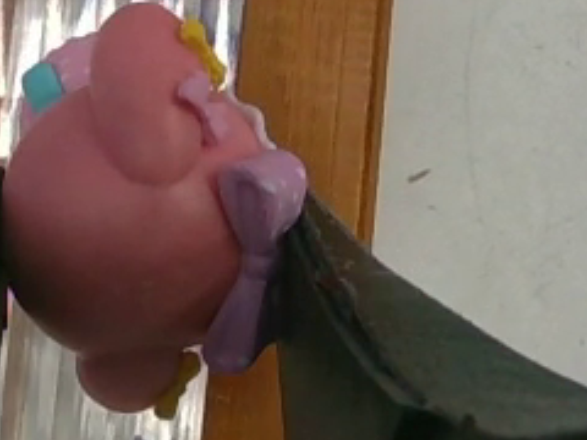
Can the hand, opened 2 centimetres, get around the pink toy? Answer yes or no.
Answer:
no
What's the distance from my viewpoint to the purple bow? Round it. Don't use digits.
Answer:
thirteen centimetres
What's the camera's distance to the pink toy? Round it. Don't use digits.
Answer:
thirteen centimetres
